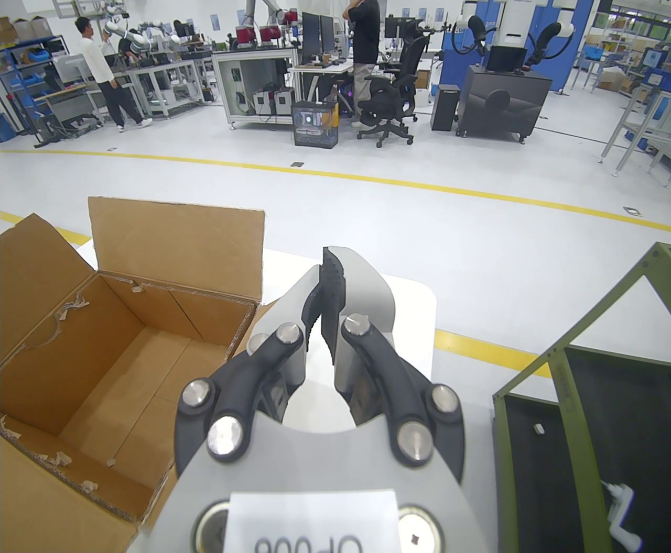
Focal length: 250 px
Input: Identify whichever of the surface at <421, 78> and the surface at <236, 295> lies farther from the camera.
Output: The surface at <421, 78> is further.
Input: Depth reading at the surface at <199, 28>? A rough figure will do.
Output: The camera is 5.1 meters from the surface at <199, 28>.
Input: What is the depth value of the surface at <81, 488>? A rough figure will do.
Output: Approximately 0.2 meters.
